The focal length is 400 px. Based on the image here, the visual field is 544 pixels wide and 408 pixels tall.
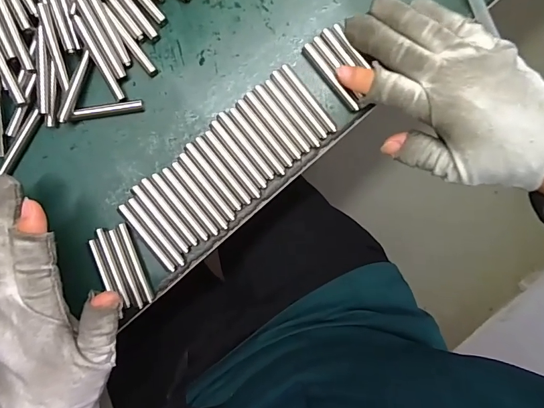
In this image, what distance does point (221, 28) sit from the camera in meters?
0.283

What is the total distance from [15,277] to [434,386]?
0.895ft

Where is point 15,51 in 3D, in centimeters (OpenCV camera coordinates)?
(-17.1, -10.2, 26.6)

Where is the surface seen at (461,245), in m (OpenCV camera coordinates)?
(0.535, 0.118, 1.128)

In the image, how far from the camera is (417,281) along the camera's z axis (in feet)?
3.823

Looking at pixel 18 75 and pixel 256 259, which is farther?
pixel 256 259

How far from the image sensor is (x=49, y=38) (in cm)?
26.6

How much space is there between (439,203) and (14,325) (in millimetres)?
1067

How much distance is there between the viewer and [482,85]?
24.2cm

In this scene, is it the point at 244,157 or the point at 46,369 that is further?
the point at 244,157

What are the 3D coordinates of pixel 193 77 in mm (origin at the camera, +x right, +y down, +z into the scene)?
(-56, -90, 284)

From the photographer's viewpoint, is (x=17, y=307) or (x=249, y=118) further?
(x=249, y=118)

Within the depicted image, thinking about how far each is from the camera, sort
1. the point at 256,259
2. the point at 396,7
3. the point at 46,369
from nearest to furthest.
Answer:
1. the point at 46,369
2. the point at 396,7
3. the point at 256,259

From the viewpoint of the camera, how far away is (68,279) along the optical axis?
0.281 m

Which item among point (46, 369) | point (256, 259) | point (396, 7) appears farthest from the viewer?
point (256, 259)

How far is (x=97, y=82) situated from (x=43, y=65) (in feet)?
0.111

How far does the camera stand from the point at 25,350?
0.231 meters

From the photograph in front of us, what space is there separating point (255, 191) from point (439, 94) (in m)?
0.134

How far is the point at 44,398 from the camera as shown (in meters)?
0.235

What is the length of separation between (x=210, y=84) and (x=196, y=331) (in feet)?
0.933

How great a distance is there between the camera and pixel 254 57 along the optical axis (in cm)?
28.5

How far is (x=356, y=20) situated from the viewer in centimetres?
26.5

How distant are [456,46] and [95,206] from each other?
26.5 cm
